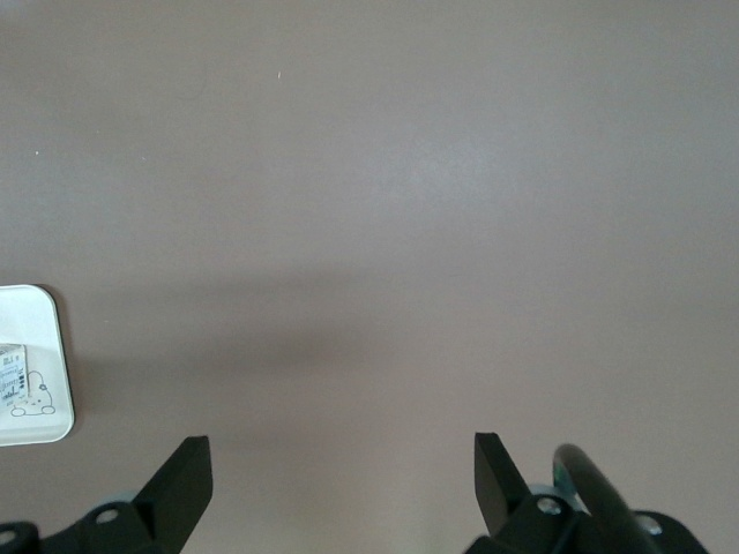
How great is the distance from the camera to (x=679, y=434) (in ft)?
2.042

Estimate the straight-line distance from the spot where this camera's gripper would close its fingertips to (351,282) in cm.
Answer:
42.5

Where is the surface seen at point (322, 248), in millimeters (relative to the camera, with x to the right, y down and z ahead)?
(-64, -39, 578)

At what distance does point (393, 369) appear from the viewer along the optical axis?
60.3 centimetres

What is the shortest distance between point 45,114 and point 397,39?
445 millimetres

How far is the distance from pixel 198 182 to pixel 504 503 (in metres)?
0.546

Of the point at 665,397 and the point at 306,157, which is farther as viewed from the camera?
the point at 665,397

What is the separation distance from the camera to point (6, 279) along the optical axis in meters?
0.578

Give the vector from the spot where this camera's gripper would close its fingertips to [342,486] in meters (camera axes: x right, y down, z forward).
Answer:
(-0.032, 0.234, 0.465)

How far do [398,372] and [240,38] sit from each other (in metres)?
0.466

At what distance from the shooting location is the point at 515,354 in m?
0.602

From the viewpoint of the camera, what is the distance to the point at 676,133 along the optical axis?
559mm

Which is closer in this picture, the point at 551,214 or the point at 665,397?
the point at 551,214

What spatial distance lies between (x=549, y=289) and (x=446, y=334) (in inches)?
5.82

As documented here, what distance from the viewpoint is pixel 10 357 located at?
0.586m

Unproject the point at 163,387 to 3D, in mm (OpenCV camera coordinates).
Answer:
(-284, 147, 604)

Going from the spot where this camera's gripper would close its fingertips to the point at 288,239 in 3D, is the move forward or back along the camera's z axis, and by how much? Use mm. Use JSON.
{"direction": "forward", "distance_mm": 412}

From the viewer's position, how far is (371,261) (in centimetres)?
58.1

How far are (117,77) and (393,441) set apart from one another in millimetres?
589

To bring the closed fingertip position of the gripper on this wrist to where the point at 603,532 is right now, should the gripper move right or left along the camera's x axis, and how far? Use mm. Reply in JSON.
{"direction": "right", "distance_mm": 63}

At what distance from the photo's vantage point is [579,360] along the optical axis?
1.982ft

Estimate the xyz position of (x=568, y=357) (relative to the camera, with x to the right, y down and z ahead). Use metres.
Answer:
(0.266, 0.106, 0.603)

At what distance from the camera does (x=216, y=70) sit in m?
0.543

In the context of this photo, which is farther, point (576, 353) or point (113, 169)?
point (576, 353)

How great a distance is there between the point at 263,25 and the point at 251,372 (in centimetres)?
43.8
